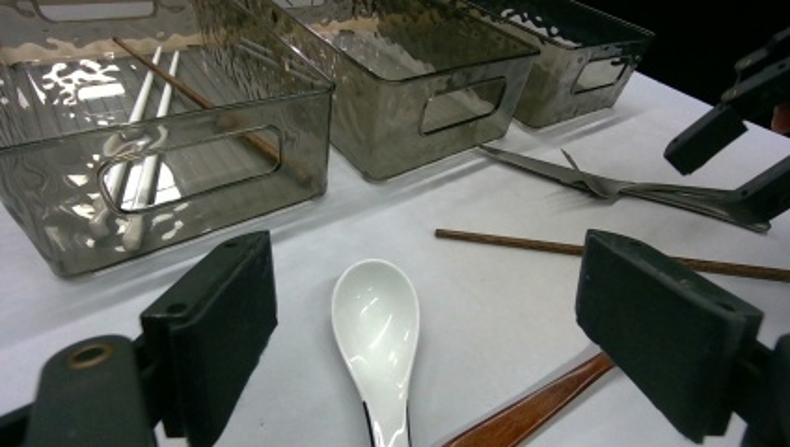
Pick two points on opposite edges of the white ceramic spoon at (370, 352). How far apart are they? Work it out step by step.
Real size ≈ 3.4 cm
Opposite edges: (340, 352), (414, 352)
Size in the image = 414 − 340 = 74 px
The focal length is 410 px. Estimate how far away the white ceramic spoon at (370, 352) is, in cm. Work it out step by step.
Distance = focal length × real size / size in the image = 410 × 3.4 / 74 = 18.8 cm
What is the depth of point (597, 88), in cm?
38.5
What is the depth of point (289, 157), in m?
0.228
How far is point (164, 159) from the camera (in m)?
0.268
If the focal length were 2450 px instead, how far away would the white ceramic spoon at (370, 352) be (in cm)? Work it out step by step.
Distance = focal length × real size / size in the image = 2450 × 3.4 / 74 = 112.6 cm
